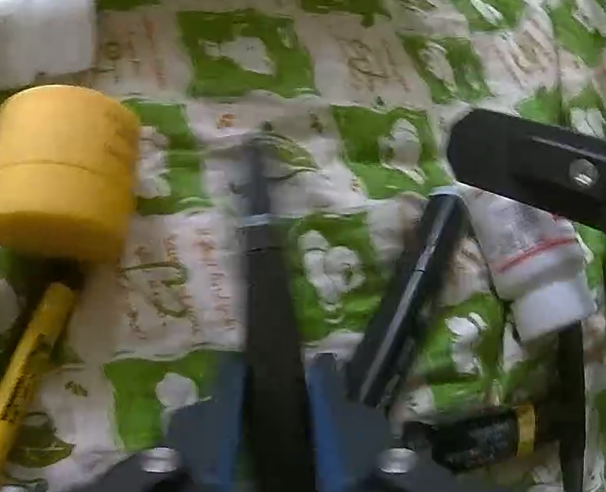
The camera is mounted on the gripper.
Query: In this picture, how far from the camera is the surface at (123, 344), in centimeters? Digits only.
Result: 11.6
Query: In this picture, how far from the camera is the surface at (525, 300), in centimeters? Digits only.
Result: 15.0
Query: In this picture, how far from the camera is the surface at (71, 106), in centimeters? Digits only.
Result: 10.0
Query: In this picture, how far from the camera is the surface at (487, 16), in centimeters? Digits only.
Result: 21.7
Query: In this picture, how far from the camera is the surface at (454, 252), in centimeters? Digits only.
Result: 16.6
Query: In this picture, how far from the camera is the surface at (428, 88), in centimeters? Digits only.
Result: 18.7
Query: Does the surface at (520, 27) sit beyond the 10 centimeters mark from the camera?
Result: yes
